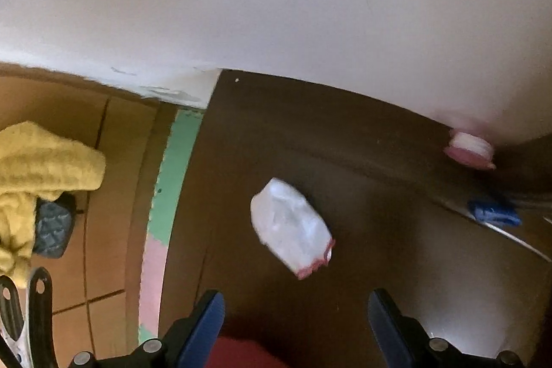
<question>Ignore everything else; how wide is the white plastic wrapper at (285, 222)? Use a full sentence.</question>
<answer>The real width of the white plastic wrapper at (285, 222) is roughly 5.2 centimetres.</answer>
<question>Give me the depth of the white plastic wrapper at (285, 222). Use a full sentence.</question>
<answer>The white plastic wrapper at (285, 222) has a depth from the camera of 21.5 centimetres.</answer>
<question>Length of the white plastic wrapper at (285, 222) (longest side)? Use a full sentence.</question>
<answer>The estimated length of the white plastic wrapper at (285, 222) is 8.3 centimetres.</answer>
